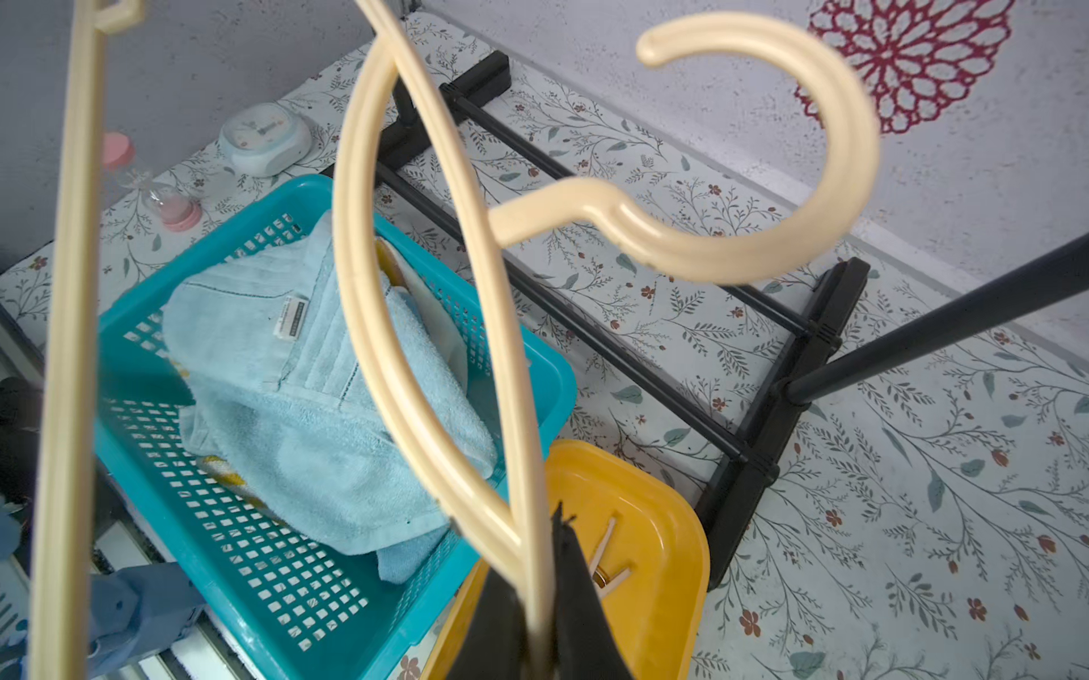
The small clock width? approximately 107 mm
Please report the distance between the lens and the small clock. approximately 512 mm
Compute the depth of the light blue terry towel in camera coordinates. approximately 303 mm
